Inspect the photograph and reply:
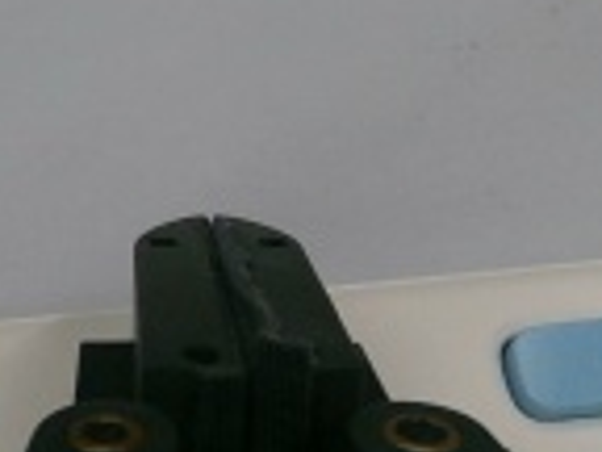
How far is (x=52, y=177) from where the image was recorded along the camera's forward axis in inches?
6.35

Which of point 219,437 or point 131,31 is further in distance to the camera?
point 131,31

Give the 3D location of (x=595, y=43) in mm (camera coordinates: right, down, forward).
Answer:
(54, -34, 185)

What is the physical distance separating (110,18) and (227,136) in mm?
39

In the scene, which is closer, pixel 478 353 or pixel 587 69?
pixel 478 353

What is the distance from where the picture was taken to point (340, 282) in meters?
0.153

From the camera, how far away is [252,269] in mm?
95

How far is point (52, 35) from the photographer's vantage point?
0.590ft

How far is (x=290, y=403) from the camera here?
7.9 centimetres

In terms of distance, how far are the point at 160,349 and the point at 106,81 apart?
10.4cm

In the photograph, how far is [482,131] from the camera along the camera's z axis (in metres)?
0.172

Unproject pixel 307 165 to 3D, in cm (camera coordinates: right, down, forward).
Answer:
(0.0, -1.1, 16.6)

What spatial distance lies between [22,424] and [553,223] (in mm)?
97

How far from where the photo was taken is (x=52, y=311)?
0.146m

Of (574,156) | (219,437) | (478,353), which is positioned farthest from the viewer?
(574,156)

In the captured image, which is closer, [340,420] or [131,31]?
[340,420]

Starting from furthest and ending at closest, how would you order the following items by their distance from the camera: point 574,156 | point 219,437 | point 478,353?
1. point 574,156
2. point 478,353
3. point 219,437

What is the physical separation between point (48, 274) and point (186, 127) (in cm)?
3.9

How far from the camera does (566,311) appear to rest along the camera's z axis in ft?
0.391

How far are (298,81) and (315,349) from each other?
10.3 cm

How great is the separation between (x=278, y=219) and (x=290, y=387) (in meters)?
0.081

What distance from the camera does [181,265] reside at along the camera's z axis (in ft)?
0.318

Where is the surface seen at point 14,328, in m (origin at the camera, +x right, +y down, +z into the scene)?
(-0.037, 0.013, 0.112)
